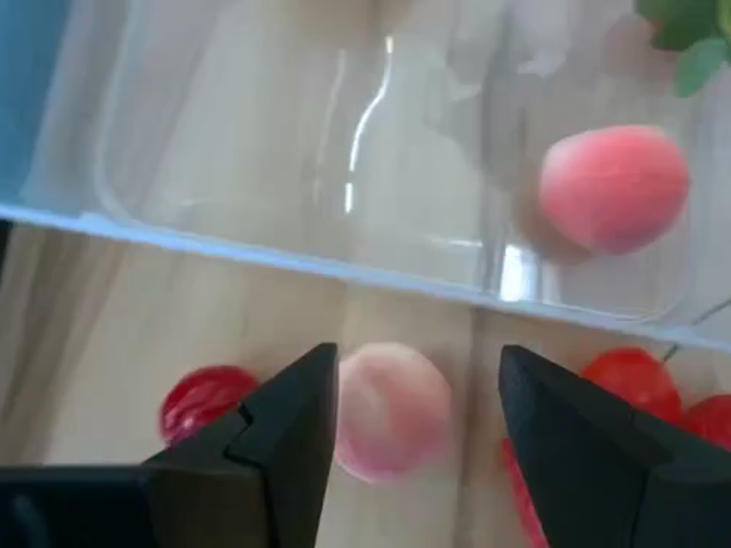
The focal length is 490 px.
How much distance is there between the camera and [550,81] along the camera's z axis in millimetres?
146

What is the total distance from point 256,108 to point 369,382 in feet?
0.274

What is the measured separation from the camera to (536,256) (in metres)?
0.139

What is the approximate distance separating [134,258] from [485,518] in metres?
0.118

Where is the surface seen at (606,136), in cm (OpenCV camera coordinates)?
(5.8, -3.3, 11.7)

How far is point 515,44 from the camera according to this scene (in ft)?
0.482

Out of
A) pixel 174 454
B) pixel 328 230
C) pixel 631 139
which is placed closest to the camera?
pixel 174 454

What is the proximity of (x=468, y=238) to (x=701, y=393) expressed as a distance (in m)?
0.079

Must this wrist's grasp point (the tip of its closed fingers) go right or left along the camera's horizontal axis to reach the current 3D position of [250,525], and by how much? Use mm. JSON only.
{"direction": "left", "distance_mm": 25}

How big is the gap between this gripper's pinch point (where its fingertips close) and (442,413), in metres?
0.021

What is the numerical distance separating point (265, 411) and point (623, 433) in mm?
50

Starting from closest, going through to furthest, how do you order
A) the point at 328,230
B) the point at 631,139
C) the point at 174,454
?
1. the point at 174,454
2. the point at 631,139
3. the point at 328,230

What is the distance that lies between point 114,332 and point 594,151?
132 millimetres

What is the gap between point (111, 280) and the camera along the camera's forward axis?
13.5 centimetres

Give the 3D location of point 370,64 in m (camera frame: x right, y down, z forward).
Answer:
(0.002, -0.061, 0.145)

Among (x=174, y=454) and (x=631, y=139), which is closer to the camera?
(x=174, y=454)

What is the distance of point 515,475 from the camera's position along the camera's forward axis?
0.127 metres

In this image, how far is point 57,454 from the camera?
5.12 inches

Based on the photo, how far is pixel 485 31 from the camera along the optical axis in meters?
0.147

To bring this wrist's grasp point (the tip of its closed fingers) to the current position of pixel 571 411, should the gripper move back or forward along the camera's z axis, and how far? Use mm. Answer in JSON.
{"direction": "back", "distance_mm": 36}

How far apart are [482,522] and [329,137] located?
0.375 feet

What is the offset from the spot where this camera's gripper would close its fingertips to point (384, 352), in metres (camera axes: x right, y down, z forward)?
(-0.008, -0.001, 0.014)

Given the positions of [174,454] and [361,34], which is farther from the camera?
[361,34]

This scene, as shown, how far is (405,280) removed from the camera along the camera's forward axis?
137 mm

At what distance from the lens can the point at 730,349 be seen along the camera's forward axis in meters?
0.139

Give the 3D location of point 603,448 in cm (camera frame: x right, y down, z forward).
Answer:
(3.2, 2.3, 6.5)
